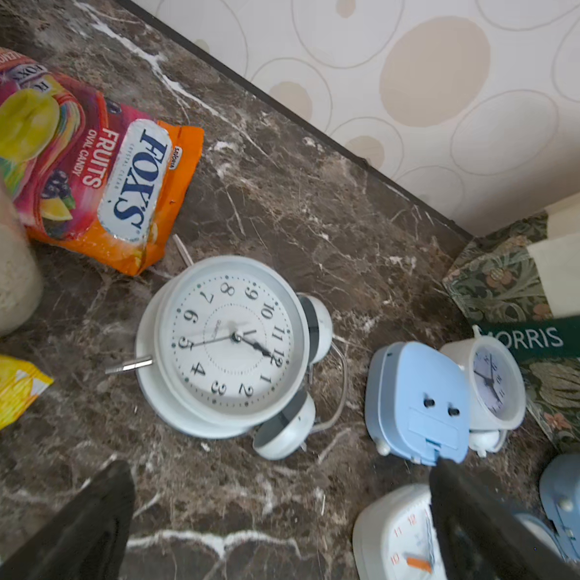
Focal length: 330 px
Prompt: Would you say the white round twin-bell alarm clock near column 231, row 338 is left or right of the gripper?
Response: left

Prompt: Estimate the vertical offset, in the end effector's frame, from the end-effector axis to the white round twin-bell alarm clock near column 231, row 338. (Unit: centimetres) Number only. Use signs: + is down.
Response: 3.3

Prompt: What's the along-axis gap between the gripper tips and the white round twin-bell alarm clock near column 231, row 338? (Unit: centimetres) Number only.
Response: 11.5

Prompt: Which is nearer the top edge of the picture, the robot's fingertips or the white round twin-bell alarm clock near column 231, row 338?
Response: the white round twin-bell alarm clock near column 231, row 338

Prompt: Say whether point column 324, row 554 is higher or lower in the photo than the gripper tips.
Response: lower

